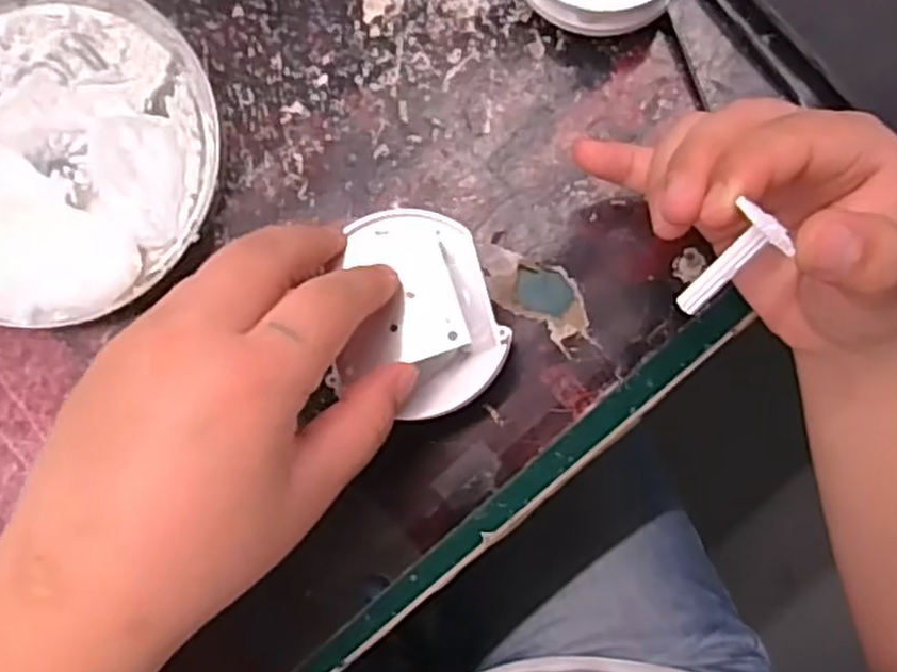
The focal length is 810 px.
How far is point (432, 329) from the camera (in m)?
0.256
